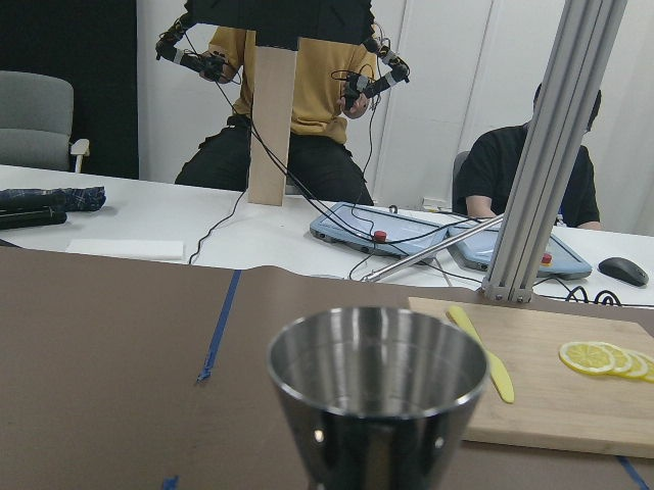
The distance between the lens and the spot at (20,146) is 208.7 centimeters.
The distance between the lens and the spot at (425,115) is 248.8 centimeters.
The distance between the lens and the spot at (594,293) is 102.0 centimeters.
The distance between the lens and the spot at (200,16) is 110.2 centimeters.
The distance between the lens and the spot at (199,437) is 40.5 centimeters.
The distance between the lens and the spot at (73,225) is 101.1 centimeters.
